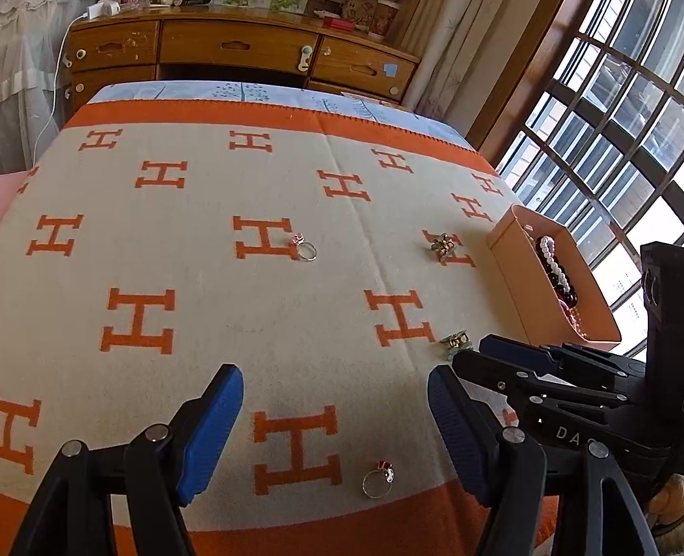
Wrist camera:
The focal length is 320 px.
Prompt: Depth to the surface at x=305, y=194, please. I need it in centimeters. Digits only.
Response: 27.7

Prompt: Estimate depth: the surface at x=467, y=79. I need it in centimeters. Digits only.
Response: 87.8

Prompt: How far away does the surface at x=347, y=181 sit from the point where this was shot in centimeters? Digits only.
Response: 31.2

